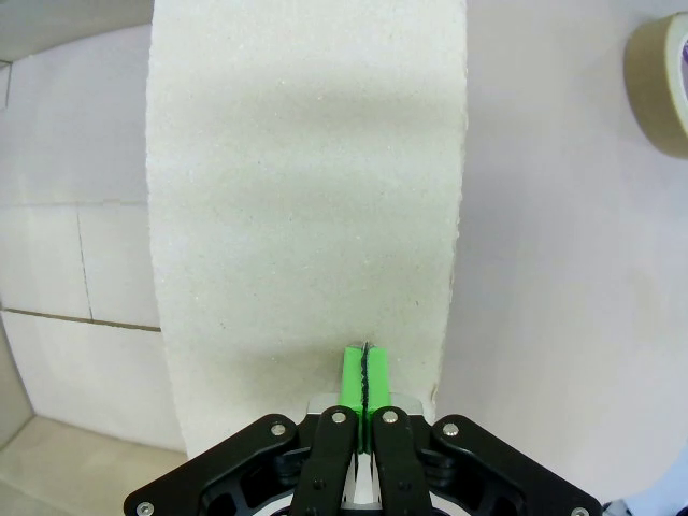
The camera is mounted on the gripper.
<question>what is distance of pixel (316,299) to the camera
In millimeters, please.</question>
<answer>About 140 mm</answer>
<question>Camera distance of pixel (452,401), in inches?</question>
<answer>About 10.9 in</answer>
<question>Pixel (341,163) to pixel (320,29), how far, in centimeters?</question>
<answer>About 4.7 cm</answer>
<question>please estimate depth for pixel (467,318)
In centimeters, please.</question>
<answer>About 25.8 cm</answer>
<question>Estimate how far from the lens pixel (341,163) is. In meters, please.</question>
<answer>About 0.126 m</answer>
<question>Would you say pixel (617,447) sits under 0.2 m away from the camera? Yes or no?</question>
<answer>No</answer>
